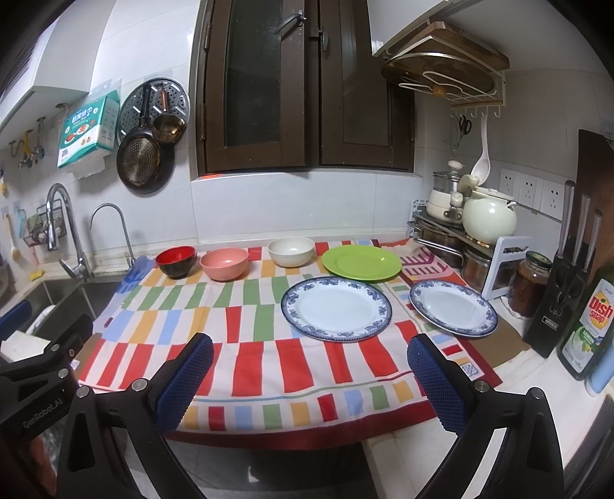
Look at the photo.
Query: I need to know which is nearer the camera, the point at 277,419 or the point at 284,124.
Result: the point at 277,419
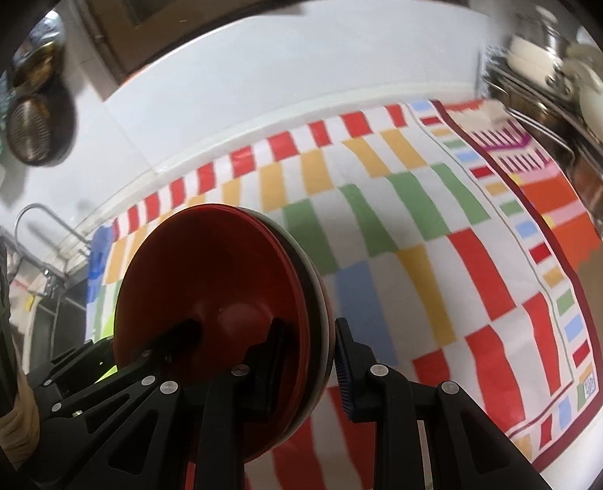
Query: I need to know which is nearer the camera, the point at 448,112 or the point at 245,67.
Result: the point at 245,67
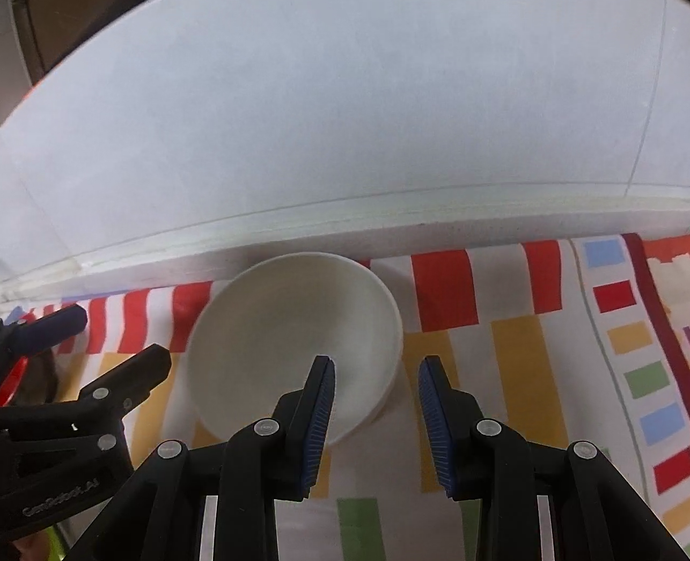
Query: I need to know which is nearer the camera, the point at 375,259 or the point at 479,377.
Result: the point at 479,377
